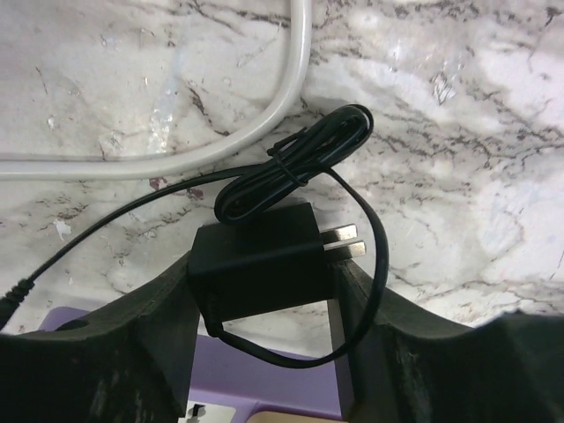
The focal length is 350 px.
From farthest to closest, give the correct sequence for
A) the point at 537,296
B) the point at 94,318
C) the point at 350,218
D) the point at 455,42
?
the point at 537,296
the point at 350,218
the point at 455,42
the point at 94,318

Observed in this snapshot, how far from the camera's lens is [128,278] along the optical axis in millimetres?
157

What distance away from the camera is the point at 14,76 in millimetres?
115

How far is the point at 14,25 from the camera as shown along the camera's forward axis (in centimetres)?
10.8

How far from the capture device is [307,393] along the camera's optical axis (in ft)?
0.557

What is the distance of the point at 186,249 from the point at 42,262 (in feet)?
0.205

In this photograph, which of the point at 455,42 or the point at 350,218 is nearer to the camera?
the point at 455,42

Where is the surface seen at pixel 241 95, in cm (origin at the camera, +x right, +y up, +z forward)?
(-1.5, 4.3, 12.4)

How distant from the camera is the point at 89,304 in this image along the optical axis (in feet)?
0.531

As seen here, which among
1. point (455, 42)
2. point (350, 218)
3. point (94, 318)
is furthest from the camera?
point (350, 218)

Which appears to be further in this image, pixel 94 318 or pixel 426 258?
pixel 426 258

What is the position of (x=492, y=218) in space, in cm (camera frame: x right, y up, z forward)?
(9.6, -0.2, 15.9)

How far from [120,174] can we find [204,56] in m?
0.054

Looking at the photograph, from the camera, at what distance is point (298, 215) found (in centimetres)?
13.2

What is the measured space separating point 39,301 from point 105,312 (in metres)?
0.104

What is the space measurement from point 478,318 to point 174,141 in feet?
0.596

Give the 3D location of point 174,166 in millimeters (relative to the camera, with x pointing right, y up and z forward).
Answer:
(-42, 18, 131)

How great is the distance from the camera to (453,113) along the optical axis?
0.440 ft

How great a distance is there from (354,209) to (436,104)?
52 mm

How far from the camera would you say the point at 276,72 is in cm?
12.1

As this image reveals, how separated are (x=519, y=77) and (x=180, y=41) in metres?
0.125

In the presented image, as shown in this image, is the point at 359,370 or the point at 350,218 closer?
the point at 359,370

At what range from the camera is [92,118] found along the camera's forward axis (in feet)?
0.404
